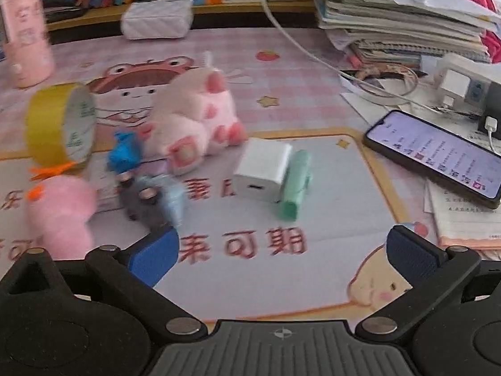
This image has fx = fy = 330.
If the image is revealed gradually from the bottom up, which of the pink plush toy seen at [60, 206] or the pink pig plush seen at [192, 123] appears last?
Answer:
the pink pig plush
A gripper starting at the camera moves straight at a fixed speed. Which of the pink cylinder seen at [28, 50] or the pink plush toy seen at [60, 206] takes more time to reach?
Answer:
the pink cylinder
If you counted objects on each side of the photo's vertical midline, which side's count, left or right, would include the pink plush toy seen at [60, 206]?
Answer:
left
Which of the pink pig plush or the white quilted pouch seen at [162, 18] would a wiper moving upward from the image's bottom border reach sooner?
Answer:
the pink pig plush
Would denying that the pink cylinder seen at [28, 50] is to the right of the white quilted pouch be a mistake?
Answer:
no
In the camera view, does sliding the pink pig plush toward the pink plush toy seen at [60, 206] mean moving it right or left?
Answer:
left
